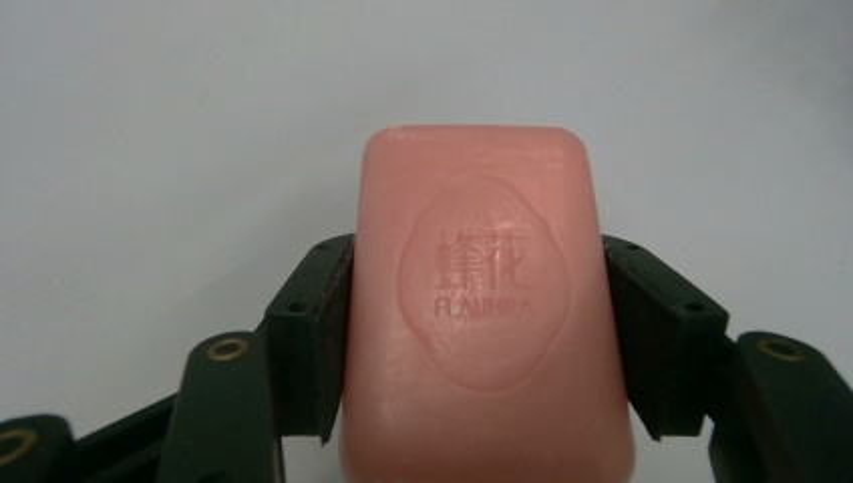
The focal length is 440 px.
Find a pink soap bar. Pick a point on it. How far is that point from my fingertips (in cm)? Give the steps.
Where the fingertips would meet: pixel (463, 270), depth ≈ 11.4 cm
Pink soap bar: pixel (483, 302), depth ≈ 7.2 cm
Forward = object depth - fingertip depth = 7.2 - 11.4 = -4.2 cm
Right of the fingertips ≈ 0.0 cm
Down from the fingertips ≈ 0.3 cm
Distance = sqrt(forward^2 + right^2 + down^2) = sqrt((-4.2)^2 + 0.0^2 + 0.3^2) = 4.2 cm
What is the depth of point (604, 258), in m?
0.08
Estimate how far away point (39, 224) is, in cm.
15.4
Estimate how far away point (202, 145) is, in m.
0.17
